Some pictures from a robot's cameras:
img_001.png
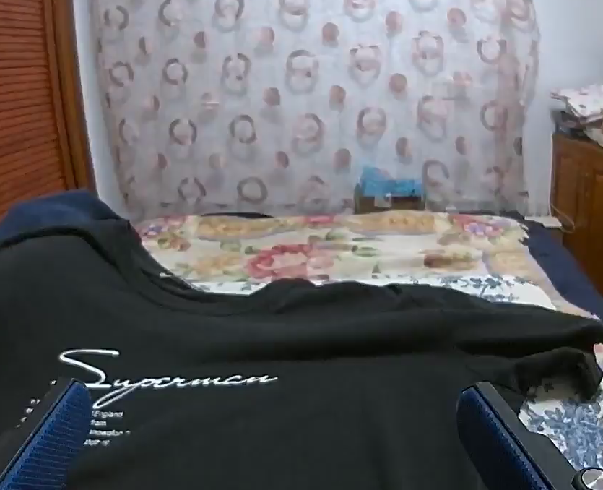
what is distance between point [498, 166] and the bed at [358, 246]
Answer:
3.9ft
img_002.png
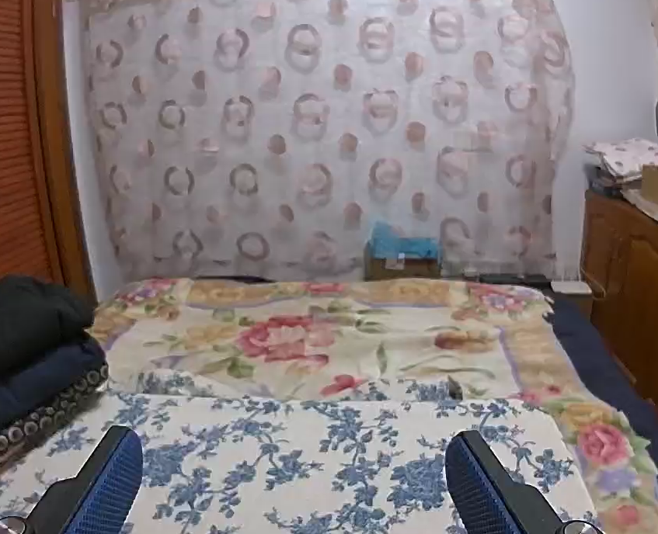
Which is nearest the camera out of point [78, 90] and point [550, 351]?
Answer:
point [550, 351]
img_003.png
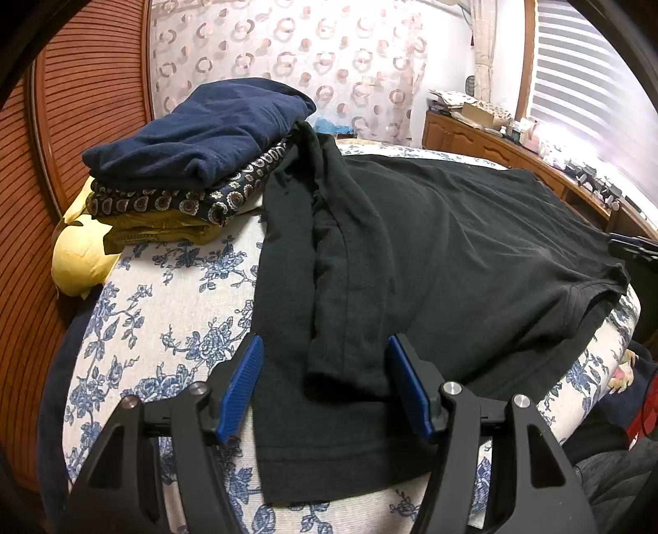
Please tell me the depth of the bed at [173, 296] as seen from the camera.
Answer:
0.5ft
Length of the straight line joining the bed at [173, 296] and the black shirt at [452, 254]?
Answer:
0.7ft
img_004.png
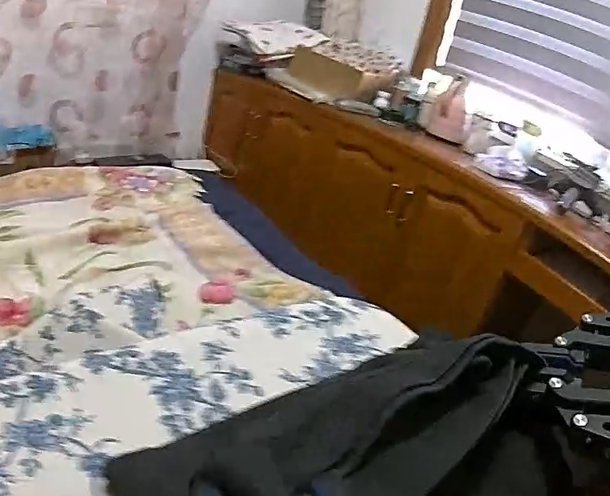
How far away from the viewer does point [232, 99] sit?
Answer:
7.0ft
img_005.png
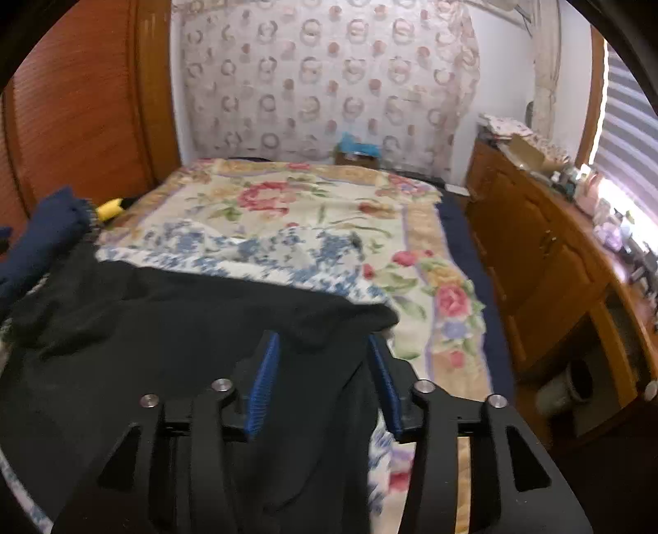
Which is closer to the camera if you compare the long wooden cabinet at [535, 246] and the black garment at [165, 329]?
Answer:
the black garment
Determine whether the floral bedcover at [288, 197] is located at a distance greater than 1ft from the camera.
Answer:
yes
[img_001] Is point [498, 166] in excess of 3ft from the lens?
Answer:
yes
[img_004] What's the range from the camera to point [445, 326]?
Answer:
4.6ft
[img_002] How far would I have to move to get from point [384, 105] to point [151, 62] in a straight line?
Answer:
3.7ft
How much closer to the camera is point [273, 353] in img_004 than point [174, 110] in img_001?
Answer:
6.2ft
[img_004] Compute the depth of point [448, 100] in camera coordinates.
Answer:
5.3ft
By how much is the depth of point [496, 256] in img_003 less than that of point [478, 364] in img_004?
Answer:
0.2ft
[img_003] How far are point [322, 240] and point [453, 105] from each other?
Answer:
7.3ft
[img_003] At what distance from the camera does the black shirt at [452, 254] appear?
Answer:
0.6ft
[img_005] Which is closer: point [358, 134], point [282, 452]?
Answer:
point [282, 452]
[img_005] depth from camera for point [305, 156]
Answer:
6.2ft
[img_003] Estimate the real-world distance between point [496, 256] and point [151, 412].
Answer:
0.8ft
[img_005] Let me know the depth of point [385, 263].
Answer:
2.4ft
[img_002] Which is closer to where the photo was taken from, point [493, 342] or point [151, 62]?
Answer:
point [493, 342]
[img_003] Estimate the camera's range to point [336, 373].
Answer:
0.3ft
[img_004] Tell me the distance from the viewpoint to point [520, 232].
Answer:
4.0ft
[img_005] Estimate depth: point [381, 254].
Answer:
2.5ft
